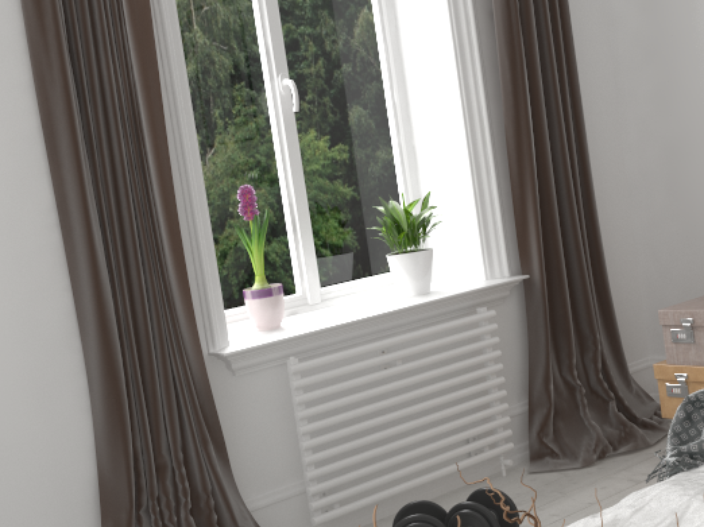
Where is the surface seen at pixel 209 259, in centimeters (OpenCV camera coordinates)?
(-43, -1, 360)

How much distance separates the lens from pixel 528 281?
14.2 feet

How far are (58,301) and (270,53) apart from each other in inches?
51.1

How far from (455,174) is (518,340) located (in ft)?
2.14

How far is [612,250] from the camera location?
4.74 meters

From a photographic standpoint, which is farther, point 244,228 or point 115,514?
point 244,228

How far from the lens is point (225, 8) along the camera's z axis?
4052mm

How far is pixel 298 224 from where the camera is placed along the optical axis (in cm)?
418

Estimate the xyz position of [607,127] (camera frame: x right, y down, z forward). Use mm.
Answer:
(1015, -540, 4729)

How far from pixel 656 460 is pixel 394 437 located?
0.93 m

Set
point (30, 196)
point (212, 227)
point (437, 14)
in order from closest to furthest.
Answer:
point (30, 196), point (212, 227), point (437, 14)

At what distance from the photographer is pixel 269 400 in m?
3.70

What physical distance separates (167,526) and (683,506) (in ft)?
5.65

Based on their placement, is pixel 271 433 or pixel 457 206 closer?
pixel 271 433

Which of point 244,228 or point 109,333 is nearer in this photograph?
point 109,333

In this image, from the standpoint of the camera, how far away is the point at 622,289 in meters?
4.76

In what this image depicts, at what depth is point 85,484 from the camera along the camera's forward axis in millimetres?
3312

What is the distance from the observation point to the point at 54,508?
326cm

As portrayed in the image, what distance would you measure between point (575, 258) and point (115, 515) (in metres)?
1.97

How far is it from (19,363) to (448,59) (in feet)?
6.31

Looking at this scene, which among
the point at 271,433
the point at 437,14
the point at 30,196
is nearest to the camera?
the point at 30,196

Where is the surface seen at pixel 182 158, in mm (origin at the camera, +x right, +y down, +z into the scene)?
(-496, -308, 3518)

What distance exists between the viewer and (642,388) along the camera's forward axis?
4.69 meters
